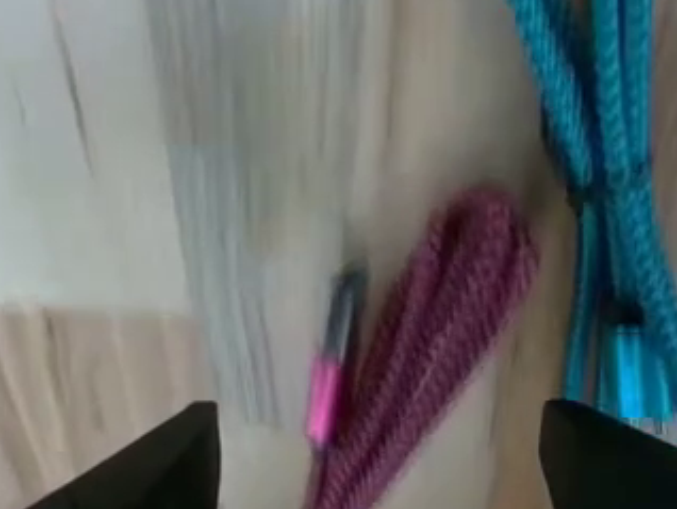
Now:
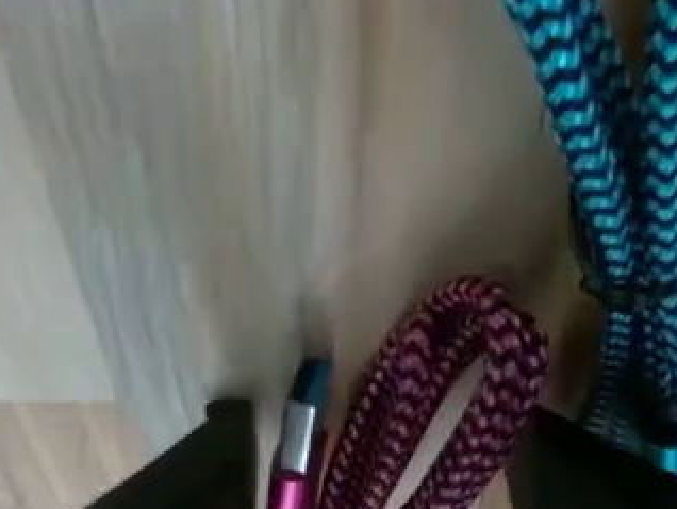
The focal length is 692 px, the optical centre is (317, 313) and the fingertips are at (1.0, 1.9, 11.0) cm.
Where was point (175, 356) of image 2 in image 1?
[241, 271]
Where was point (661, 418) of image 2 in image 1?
[615, 303]
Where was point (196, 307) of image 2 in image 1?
[261, 227]
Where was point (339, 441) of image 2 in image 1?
[371, 342]
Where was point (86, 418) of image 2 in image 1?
[165, 333]
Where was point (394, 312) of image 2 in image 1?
[415, 234]
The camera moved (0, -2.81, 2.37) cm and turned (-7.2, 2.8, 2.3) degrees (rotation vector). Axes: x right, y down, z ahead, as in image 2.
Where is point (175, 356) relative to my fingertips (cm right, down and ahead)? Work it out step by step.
Same point in image 1: (241, 271)
Lens distortion: small
Corrected for the turn = (241, 271) rotated by (7.2, -2.8, -2.3) degrees = (202, 186)
Shift in y = 186 - 356 = -170 px
Pixels from centre = 186 - 313 = -127 px
Depth = (focal length * move down - pixels from centre * move ahead) / shift = (692 * (-2.81) - (-127) * 2.37) / (-170) = (-1944.52 - (-300.99)) / (-170) = -1643.53 / (-170) = 9.7 cm
Right of the camera = (x - centre x) * depth / focal length = (175 - 317) * 9.7 / 692 = -2.0 cm
Down from the camera = (y - centre y) * depth / focal length = (356 - 313) * 9.7 / 692 = 0.6 cm
From the fingertips = (right, down, depth) - fingertips = (-2.0, 0.6, 9.7) - (1.0, 1.9, 11.0) = (-3.0, -1.3, -1.3) cm
Between the fingers? maybe
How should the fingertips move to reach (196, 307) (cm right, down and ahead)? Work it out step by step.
Same point in image 1: (261, 227)
Lens distortion: small
Corrected for the turn = (261, 227) rotated by (7.2, -2.8, -2.3) degrees = (220, 139)
Shift in y = 139 - 307 = -168 px
Pixels from centre = 139 - 313 = -174 px
Depth = (focal length * move down - pixels from centre * move ahead) / shift = (692 * (-2.81) - (-174) * 2.37) / (-168) = (-1944.52 - (-412.38)) / (-168) = -1532.14 / (-168) = 9.1 cm
Right of the camera = (x - centre x) * depth / focal length = (196 - 317) * 9.1 / 692 = -1.6 cm
Down from the camera = (y - centre y) * depth / focal length = (307 - 313) * 9.1 / 692 = -0.1 cm
From the fingertips = (right, down, depth) - fingertips = (-1.6, -0.1, 9.1) - (1.0, 1.9, 11.0) = (-2.6, -2.0, -1.9) cm
Between the fingers? no
